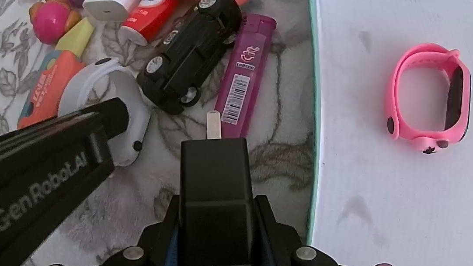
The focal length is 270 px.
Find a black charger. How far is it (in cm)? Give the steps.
Location: (214, 200)
Edges: (180, 192), (251, 189)
Size in the image = √((251 − 180)² + (192 − 189)²) = 71 px
Physical size ≈ 2.6 cm
Distance = focal length × physical size / size in the image = 270 × 2.6 / 71 = 9.9 cm
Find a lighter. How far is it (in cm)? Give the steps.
Location: (245, 74)
Edges: (225, 71), (261, 81)
Size in the image = √((261 − 225)² + (81 − 71)²) = 37 px
Physical size ≈ 2.0 cm
Distance = focal length × physical size / size in the image = 270 × 2.0 / 37 = 14.6 cm
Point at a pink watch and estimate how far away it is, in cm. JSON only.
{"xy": [426, 93], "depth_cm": 11.8}
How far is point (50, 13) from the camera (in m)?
0.172
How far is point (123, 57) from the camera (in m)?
0.175
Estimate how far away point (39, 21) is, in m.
0.172
